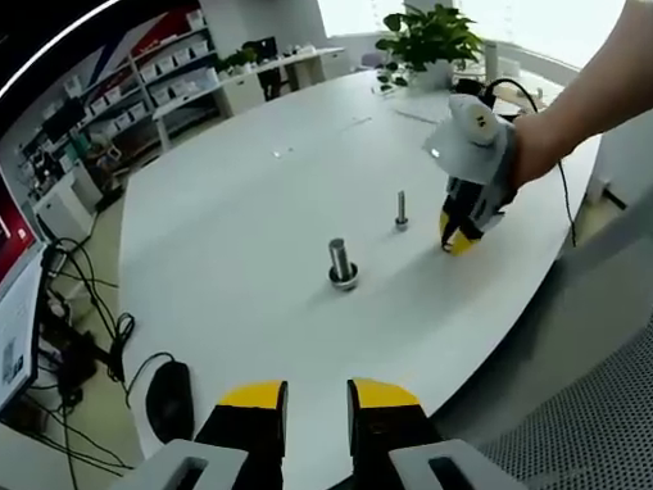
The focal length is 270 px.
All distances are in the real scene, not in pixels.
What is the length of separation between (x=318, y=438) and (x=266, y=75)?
3909 mm

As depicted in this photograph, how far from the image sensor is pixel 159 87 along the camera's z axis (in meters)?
3.637

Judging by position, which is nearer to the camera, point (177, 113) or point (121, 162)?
point (121, 162)

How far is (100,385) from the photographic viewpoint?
106.0cm

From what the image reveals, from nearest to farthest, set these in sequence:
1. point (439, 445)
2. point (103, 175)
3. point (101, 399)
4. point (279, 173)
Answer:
point (439, 445)
point (279, 173)
point (101, 399)
point (103, 175)

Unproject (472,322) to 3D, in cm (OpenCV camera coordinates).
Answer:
(16.6, 8.4, 26.5)

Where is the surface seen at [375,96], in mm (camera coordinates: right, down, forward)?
(179, -532, 861)

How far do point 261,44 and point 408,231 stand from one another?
3.875 meters

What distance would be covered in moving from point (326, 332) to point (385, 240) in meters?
0.155

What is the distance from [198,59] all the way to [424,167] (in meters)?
5.196

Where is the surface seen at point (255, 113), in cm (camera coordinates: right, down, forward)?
(-28.1, -54.2, 99.3)

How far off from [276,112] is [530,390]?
1.065m

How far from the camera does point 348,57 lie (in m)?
2.822

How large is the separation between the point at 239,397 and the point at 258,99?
10.143 feet

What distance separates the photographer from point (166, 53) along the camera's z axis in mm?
3326

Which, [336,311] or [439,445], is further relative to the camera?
[336,311]

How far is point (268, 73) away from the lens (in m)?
3.132

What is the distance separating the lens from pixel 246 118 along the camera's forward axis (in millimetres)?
969

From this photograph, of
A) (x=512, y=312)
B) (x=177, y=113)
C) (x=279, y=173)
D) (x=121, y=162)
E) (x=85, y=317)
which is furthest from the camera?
(x=177, y=113)

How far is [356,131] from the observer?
0.655 m

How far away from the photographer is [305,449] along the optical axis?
20.7cm

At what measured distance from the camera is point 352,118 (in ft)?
2.380

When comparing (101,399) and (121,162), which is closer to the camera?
(101,399)
